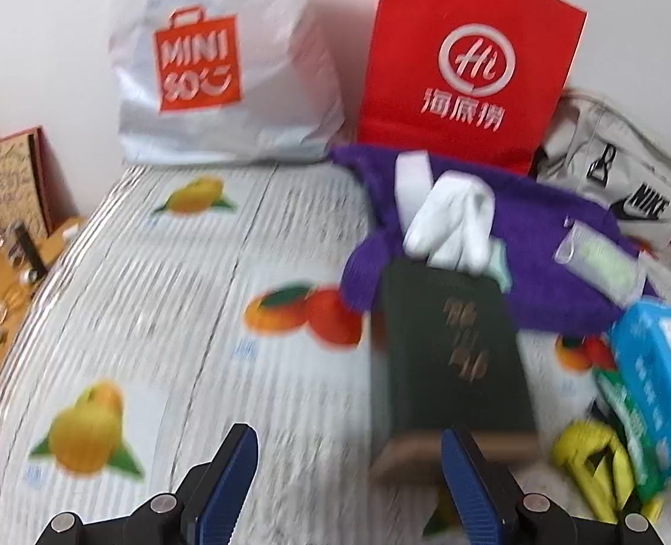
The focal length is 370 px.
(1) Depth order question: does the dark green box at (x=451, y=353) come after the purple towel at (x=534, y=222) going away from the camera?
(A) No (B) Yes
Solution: (A) No
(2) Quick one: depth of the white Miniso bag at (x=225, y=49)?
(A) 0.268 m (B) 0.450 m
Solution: (A) 0.268 m
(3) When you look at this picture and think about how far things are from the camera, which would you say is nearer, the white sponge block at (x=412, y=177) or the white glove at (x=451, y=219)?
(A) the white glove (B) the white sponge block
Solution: (A) the white glove
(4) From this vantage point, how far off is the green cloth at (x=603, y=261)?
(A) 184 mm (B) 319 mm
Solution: (B) 319 mm
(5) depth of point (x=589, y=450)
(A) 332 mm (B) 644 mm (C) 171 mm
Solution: (C) 171 mm
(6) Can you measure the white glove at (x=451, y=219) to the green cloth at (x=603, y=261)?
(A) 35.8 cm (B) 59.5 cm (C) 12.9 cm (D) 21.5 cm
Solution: (D) 21.5 cm
